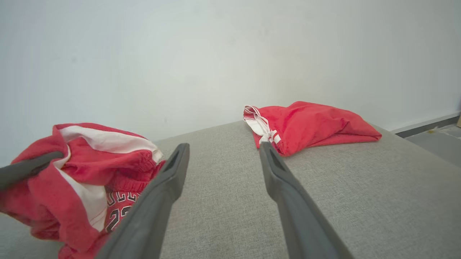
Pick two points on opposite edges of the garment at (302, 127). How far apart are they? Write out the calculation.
True size ≈ 19.6 cm
Endpoints: (253, 131), (367, 123)
Size in the image = √((367 - 253)² + (131 - 123)²) = 114 px
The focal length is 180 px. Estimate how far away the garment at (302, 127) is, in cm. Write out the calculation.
Distance = focal length · true size / size in the image = 180 · 19.6 / 114 = 30.9 cm
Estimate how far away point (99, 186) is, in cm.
18.6
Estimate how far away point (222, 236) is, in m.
0.190
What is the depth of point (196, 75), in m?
0.543
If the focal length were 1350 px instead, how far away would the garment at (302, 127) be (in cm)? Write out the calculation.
Distance = focal length · true size / size in the image = 1350 · 19.6 / 114 = 232.1 cm
